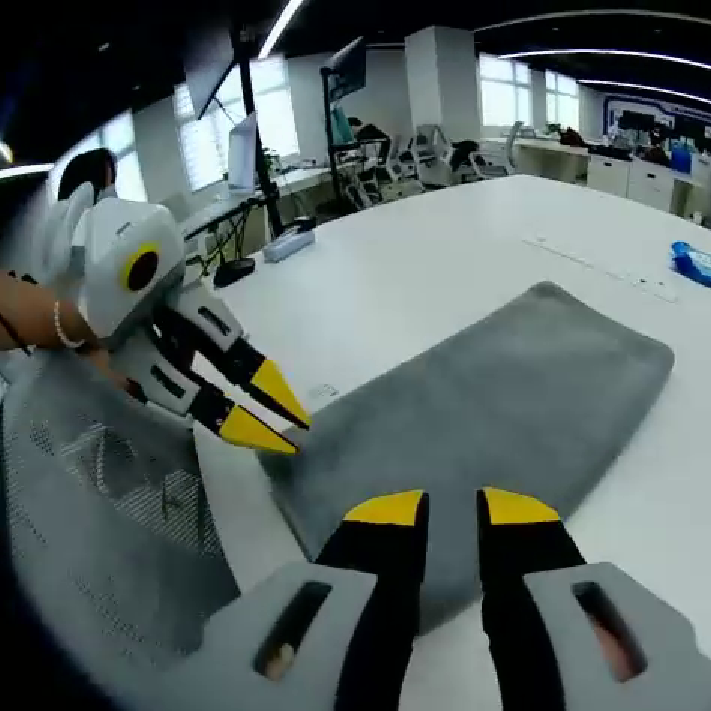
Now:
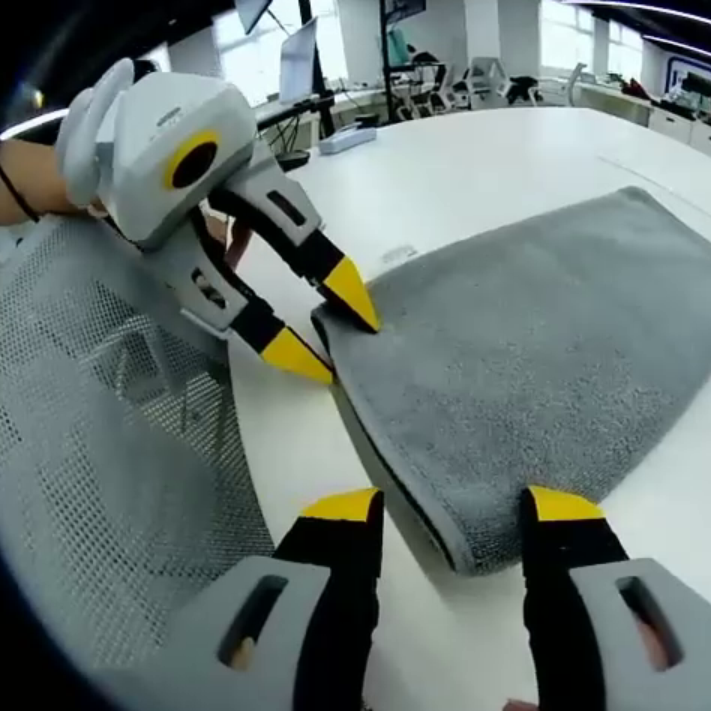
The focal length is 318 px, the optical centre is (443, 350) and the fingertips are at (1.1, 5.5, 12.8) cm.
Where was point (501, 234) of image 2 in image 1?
[412, 367]
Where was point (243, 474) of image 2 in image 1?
[224, 568]
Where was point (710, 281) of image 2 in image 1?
[619, 371]
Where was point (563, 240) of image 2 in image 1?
[469, 363]
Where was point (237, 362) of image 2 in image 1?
[203, 457]
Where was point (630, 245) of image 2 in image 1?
[537, 351]
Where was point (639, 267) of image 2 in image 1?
[546, 374]
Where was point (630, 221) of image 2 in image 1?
[539, 323]
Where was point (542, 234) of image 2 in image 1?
[449, 360]
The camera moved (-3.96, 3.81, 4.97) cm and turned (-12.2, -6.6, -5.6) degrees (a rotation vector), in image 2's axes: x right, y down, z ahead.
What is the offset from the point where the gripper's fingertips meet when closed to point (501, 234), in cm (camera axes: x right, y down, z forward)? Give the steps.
Same point in image 1: (412, 367)
Lens distortion: too large to triangulate
Depth by eye ≈ 22.8 cm
Right of the camera ≈ 4.4 cm
Down from the camera ≈ -8.8 cm
From the fingertips = (right, down, depth) − fingertips = (4.4, -8.8, 22.8) − (1.1, 5.5, 12.8) = (3.3, -14.3, 10.0) cm
If I closed now, would that point be between the fingertips? no
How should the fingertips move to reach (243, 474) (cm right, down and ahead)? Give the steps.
Same point in image 1: (224, 568)
Lens distortion: too large to triangulate
Depth by eye ≈ 14.3 cm
Right of the camera ≈ -11.2 cm
Down from the camera ≈ 7.0 cm
From the fingertips = (right, down, depth) − fingertips = (-11.2, 7.0, 14.3) − (1.1, 5.5, 12.8) = (-12.3, 1.5, 1.5) cm
If I closed now, would that point be between the fingertips? no
